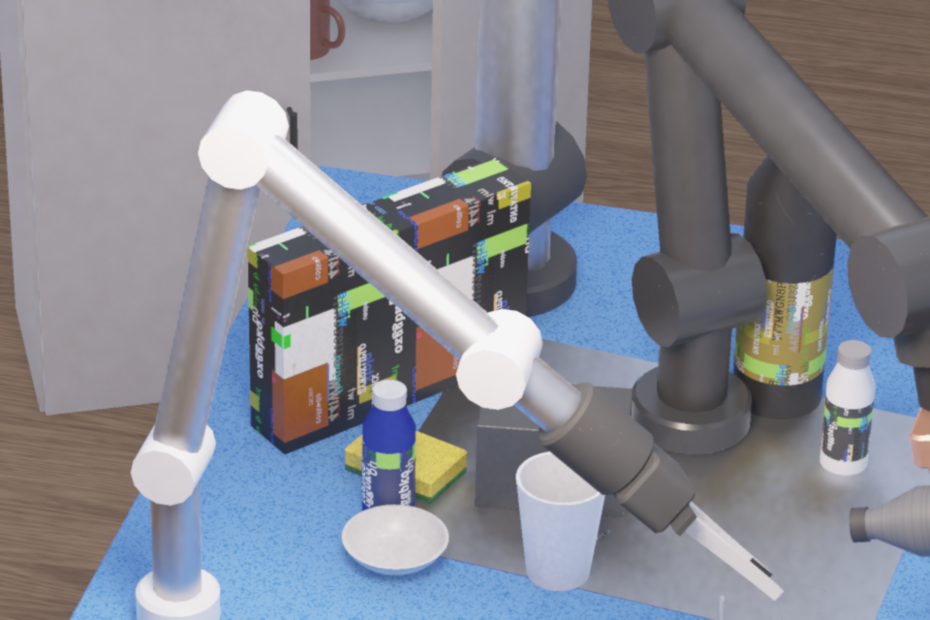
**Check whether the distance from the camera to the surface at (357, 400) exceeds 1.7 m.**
Yes

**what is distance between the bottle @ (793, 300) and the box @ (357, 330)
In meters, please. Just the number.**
0.41

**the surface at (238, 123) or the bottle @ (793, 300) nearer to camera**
surface at (238, 123)

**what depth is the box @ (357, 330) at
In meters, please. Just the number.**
3.23

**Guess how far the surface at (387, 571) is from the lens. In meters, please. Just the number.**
3.07

